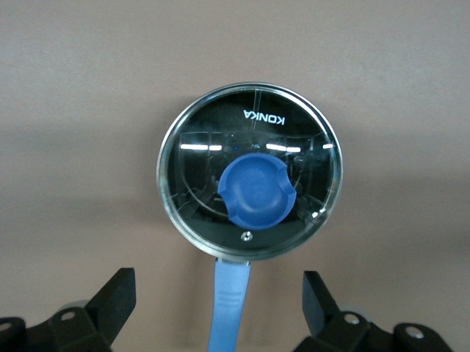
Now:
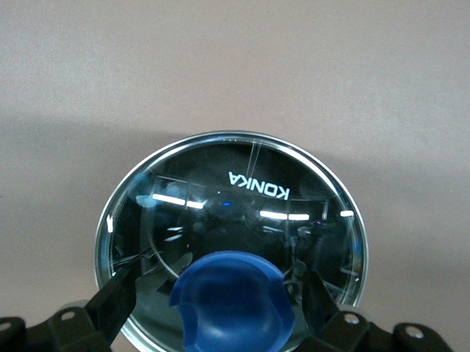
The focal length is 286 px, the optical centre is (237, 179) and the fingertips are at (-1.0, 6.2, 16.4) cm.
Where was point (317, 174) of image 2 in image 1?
[304, 109]
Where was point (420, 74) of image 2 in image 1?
[376, 29]
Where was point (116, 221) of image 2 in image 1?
[166, 167]
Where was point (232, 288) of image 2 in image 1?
[256, 178]
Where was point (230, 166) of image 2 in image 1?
[241, 110]
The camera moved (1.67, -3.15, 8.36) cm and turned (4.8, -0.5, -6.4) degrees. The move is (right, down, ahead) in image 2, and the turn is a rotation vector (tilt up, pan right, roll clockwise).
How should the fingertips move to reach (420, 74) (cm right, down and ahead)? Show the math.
Match in image 1: (376, 29)
Lens distortion: small
Without the rotation = (376, 29) rotated by (-4.8, 0.5, 6.4) degrees = (388, 73)
Shift in x = 388 - 420 = -32 px
Pixels from centre = 388 - 237 = 151 px
Depth = (focal length · move right - pixels from centre · move ahead) / shift = (286 · 1.67 - 151 · 8.36) / (-32) = (477.62 - 1262.36) / (-32) = -784.74 / (-32) = 24.5 cm
Right of the camera ≈ 15.9 cm
Down from the camera ≈ -9.1 cm
Offset = (right, down, depth) - fingertips = (15.9, -9.1, 24.5) - (-1.0, 6.2, 16.4) = (16.9, -15.3, 8.1) cm
Between the fingers? no
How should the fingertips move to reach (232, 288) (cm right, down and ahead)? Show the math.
Match in image 1: (256, 178)
Lens distortion: small
Without the rotation = (256, 178) rotated by (-4.8, 0.5, 6.4) degrees = (257, 204)
Shift in y = 204 - 288 = -84 px
Pixels from centre = 204 - 179 = 25 px
Depth = (focal length · move down - pixels from centre · move ahead) / shift = (286 · (-3.15) - 25 · 8.36) / (-84) = (-900.9 - 209) / (-84) = -1109.9 / (-84) = 13.2 cm
Right of the camera = (x - centre x) · depth / focal length = (232 - 237) · 13.2 / 286 = -0.2 cm
Down from the camera = (y - centre y) · depth / focal length = (288 - 179) · 13.2 / 286 = 5.0 cm
Offset = (right, down, depth) - fingertips = (-0.2, 5.0, 13.2) - (-1.0, 6.2, 16.4) = (0.8, -1.2, -3.2) cm
Between the fingers? maybe
